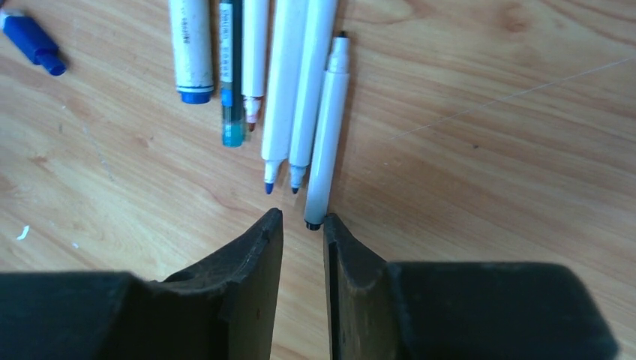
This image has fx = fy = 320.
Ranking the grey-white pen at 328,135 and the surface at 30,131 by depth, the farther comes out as the surface at 30,131.
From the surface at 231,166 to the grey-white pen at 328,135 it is 0.06 metres.
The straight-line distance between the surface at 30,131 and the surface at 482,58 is 0.28 metres.
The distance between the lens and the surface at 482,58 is 0.11 metres.
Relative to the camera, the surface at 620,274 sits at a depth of 0.11 metres.
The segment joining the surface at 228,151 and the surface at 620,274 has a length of 0.17 metres.
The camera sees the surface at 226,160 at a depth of 0.16 metres.
